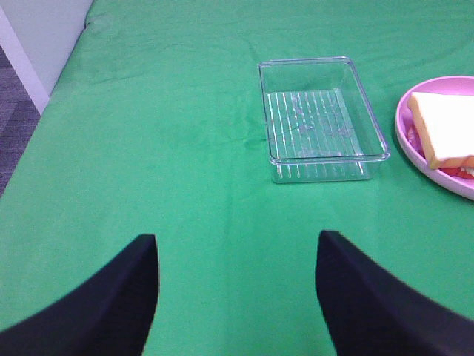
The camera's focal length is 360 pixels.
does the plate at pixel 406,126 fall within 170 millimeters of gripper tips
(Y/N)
N
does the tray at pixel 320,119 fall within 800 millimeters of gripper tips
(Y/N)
Y
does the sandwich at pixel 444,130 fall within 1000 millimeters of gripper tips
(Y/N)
Y
